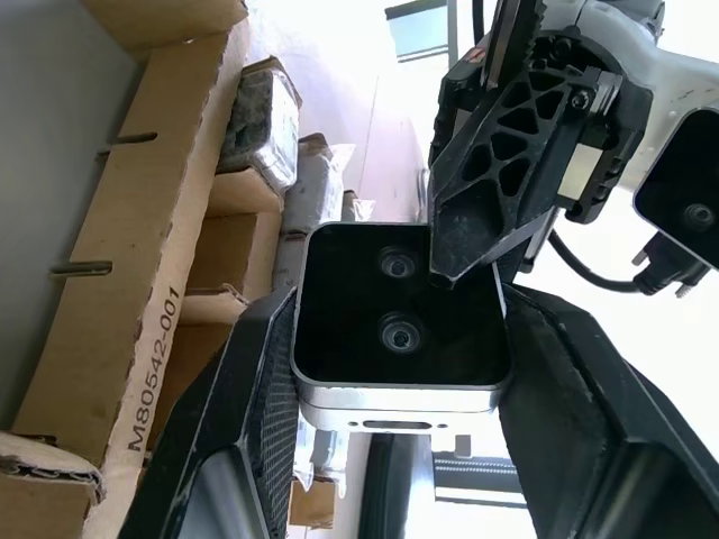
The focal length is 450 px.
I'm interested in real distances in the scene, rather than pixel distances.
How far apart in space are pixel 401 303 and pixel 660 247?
4.49 inches

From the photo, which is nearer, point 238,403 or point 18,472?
point 238,403

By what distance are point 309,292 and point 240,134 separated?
9.2 cm

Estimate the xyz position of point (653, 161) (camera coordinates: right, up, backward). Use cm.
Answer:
(9.4, 3.4, -13.9)

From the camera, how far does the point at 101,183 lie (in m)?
0.146

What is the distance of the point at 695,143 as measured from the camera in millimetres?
130

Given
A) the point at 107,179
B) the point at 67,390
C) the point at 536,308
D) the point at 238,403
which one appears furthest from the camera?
the point at 107,179

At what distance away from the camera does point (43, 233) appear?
12.9cm

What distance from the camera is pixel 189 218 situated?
0.138 m

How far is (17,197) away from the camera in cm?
12.4

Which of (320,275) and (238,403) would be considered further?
(320,275)

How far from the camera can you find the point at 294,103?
18.3 cm

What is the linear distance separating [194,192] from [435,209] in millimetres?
83

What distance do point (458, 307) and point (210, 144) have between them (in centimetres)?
10.6

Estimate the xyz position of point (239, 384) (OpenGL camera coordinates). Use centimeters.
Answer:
(-1.7, -1.7, -6.5)

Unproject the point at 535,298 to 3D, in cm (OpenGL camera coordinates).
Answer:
(3.5, -0.6, -8.6)

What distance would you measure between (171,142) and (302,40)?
0.220 metres

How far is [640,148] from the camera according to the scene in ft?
0.457

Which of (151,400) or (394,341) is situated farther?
(151,400)

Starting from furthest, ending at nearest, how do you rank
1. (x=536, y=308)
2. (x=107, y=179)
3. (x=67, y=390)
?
1. (x=107, y=179)
2. (x=67, y=390)
3. (x=536, y=308)

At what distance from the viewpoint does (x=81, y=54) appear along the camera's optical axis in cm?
14.7

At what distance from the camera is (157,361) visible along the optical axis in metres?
0.122

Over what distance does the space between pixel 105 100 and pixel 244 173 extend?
5.6 centimetres
